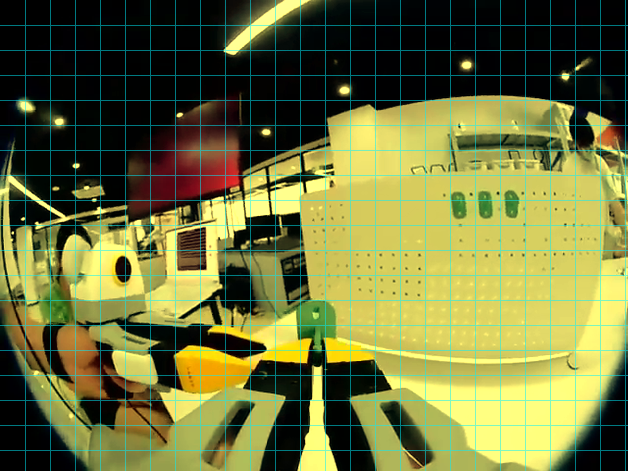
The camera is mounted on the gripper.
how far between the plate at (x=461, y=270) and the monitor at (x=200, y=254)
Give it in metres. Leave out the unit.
0.79

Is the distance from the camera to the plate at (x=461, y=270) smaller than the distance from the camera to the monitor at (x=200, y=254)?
yes

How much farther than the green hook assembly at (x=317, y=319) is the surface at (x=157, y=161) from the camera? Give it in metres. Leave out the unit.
0.43

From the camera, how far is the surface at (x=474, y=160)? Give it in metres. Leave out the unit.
1.88

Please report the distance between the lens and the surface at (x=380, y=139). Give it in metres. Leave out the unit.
2.46

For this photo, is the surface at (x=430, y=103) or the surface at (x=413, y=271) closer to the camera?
surface at (x=413, y=271)

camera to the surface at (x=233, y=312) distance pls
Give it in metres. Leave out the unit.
2.38

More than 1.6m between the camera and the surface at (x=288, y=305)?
yes

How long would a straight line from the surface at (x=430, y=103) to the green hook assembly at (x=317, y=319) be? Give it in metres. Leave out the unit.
3.17

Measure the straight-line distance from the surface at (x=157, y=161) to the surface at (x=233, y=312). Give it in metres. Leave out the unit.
2.22

